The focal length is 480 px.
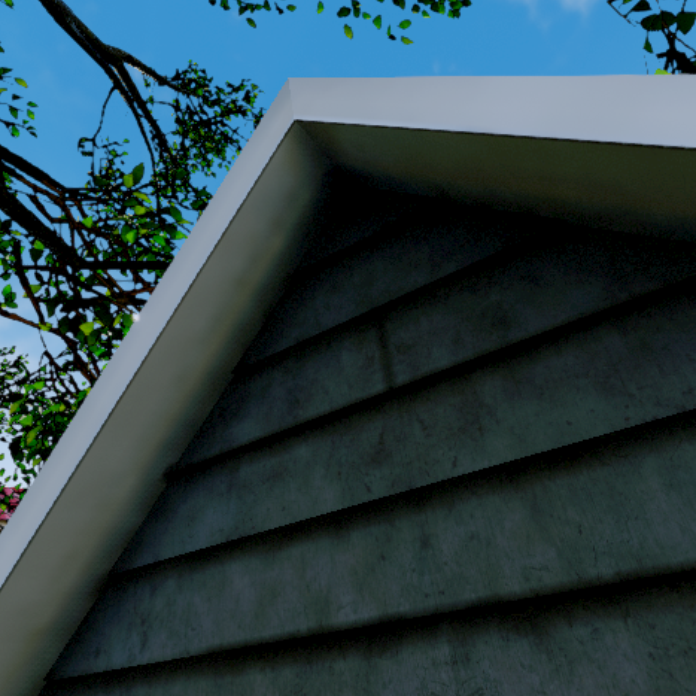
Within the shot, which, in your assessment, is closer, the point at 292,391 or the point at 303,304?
the point at 292,391

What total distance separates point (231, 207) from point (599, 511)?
117cm

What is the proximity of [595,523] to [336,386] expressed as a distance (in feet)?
2.27

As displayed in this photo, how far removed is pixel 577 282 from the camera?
1059 millimetres

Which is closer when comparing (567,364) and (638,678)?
(638,678)

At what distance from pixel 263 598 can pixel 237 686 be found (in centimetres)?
20

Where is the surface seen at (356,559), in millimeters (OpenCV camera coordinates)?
(22, 490, 1128)

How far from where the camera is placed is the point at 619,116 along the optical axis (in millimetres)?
816

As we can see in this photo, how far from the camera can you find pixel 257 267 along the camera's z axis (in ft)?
4.79

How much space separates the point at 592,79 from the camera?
87 cm

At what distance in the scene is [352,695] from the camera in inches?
40.7

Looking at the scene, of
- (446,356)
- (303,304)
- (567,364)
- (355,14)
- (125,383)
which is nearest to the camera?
(567,364)

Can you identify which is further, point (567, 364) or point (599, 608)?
point (567, 364)

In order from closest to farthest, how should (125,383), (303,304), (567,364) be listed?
(567,364)
(125,383)
(303,304)

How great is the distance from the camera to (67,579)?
1449 millimetres

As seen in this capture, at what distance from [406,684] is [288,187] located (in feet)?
4.19

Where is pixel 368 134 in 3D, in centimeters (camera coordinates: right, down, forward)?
(5, -55, 121)

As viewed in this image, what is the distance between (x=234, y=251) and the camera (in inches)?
54.4

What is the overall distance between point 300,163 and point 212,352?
24.8 inches

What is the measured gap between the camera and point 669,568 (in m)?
0.81

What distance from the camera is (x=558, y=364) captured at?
103cm

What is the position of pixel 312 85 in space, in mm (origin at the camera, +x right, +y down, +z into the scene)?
(-102, -757, 1351)
